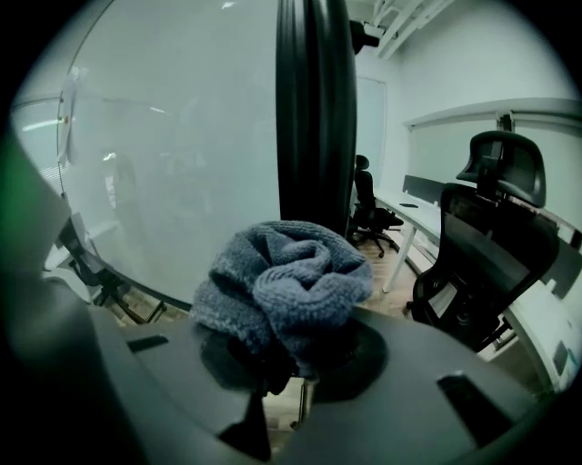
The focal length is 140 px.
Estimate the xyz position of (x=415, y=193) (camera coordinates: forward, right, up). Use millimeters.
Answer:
(1319, 1458, 461)

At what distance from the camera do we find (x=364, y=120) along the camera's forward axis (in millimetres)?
1402

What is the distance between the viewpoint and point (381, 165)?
1623 mm

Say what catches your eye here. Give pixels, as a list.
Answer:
- bunched cloth (282, 285)

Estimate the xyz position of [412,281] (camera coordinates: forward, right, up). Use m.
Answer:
(1.119, 1.216, -0.511)

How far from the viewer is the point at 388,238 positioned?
1772mm

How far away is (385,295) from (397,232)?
4.426 feet

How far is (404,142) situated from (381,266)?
1.756m

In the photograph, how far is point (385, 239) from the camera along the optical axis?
1784mm

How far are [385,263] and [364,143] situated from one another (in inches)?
61.37

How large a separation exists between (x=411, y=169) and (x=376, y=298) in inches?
69.94

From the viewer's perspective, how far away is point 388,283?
1.038m

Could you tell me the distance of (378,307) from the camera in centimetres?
94.7

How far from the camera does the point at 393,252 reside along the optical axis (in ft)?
5.157

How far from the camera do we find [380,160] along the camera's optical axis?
158.9 centimetres
